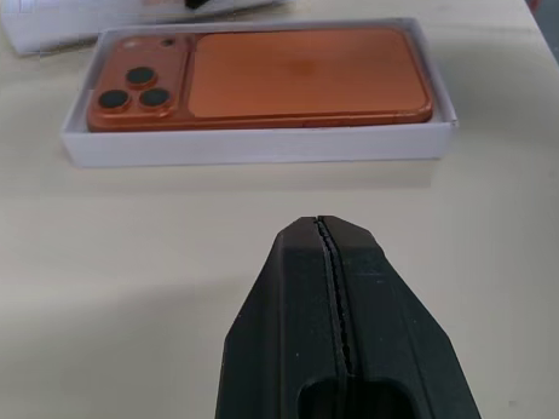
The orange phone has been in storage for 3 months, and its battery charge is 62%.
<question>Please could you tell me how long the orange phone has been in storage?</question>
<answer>3 months</answer>
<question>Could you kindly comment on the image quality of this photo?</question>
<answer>Somewhat soft and slightly hazy</answer>
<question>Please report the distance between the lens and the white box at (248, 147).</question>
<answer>Close to 221 millimeters.</answer>
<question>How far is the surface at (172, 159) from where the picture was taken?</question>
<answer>Its depth is about 226 millimeters.</answer>
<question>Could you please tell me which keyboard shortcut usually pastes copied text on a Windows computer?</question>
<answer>Ctrl + V</answer>
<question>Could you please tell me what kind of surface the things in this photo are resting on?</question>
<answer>They are resting on a smooth, pale, off-white surface that looks like a tabletop.</answer>
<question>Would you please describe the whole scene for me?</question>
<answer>An orange phone with three camera lenses lies face down in a shallow white box on a pale surface. A dark gripper reaches in from the bottom of the view, and part of another whitish, see-through item shows at the top left.</answer>
